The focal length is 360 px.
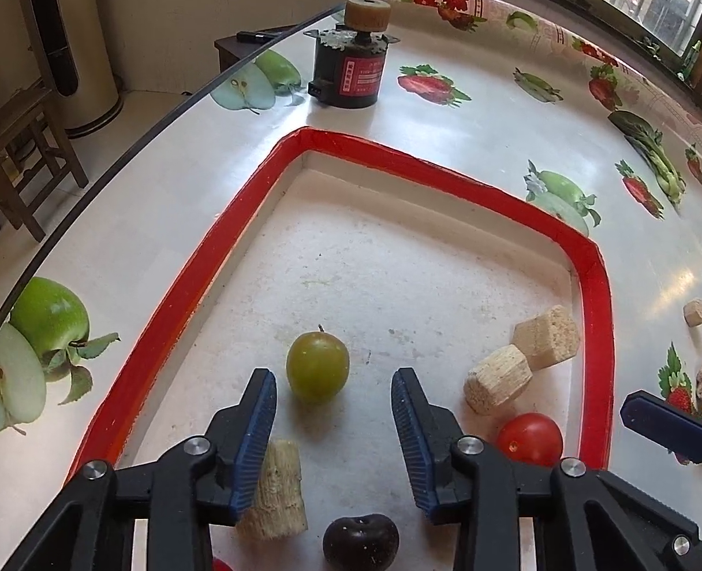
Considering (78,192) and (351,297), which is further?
(78,192)

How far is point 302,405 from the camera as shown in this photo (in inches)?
5.64

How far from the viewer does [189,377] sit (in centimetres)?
14.1

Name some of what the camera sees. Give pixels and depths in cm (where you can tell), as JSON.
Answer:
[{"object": "red-rimmed tray", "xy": [258, 196], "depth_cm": 17.5}, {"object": "dark plum", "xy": [361, 546], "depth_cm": 9.8}, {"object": "red tomato", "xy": [530, 439], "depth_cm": 12.1}, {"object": "roller", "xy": [349, 63], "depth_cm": 23.1}, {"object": "green plum", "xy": [317, 365], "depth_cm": 13.1}, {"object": "stool", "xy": [11, 125]}]

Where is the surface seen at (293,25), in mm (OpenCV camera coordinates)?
(-211, -1023, 1112)

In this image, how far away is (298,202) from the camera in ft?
0.66

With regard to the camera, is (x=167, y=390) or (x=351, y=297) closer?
(x=167, y=390)

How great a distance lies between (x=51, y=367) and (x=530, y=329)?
0.763 feet

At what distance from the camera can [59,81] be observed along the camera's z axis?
1.02 meters

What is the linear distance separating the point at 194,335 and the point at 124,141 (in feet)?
5.41

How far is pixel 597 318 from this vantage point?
0.552 feet

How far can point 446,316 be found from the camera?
175 millimetres

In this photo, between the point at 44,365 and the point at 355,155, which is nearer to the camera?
the point at 44,365

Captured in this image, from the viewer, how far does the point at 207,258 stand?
0.481ft

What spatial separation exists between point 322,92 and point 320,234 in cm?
14.1

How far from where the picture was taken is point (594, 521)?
1.99 inches

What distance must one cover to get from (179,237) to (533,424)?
0.641 feet

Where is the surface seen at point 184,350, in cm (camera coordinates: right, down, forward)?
(-7.4, 2.9, 14.5)
